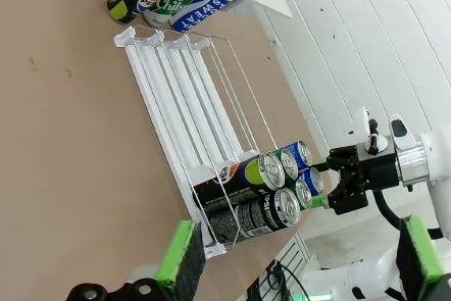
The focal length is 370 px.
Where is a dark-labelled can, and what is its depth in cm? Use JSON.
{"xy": [257, 177], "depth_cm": 49.2}
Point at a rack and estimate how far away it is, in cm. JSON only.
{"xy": [176, 65], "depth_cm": 67.2}
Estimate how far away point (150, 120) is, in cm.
56.0
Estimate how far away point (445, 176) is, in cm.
57.2
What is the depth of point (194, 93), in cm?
68.2
